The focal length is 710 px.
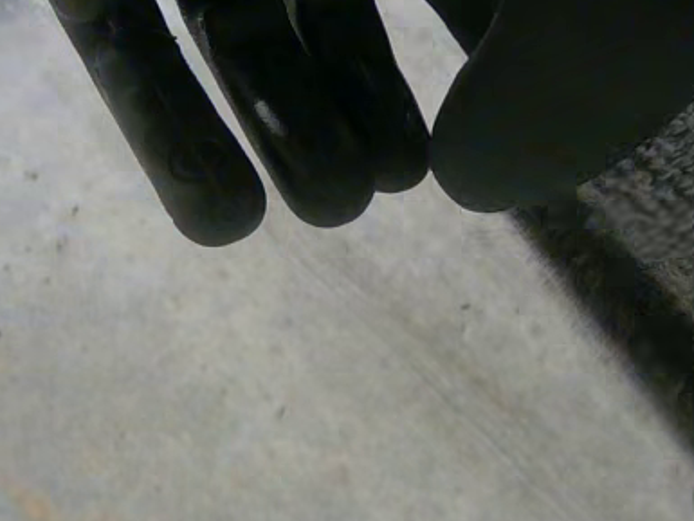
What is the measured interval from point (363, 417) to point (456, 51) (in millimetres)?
449

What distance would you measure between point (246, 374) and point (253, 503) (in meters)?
0.12

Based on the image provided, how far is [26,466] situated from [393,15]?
0.64 metres

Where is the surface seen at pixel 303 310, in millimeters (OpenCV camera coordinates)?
(-44, 52, 748)

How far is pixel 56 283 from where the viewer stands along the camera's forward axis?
2.449 ft

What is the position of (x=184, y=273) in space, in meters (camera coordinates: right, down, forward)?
(-0.168, 0.012, 0.755)

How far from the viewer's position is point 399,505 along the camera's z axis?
0.69m

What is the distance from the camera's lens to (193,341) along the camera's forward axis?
28.92 inches

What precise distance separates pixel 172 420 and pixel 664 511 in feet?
1.65

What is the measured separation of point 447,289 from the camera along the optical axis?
761 millimetres

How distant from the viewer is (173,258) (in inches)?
29.87

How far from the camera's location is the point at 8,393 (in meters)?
0.71

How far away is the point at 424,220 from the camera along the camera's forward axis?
783mm

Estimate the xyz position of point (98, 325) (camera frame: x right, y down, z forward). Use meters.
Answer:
(-0.249, 0.065, 0.735)

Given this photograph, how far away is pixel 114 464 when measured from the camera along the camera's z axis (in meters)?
0.70

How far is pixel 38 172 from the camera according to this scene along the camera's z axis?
2.561 ft

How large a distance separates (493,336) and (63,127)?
521 mm

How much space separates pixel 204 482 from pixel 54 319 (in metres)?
0.22
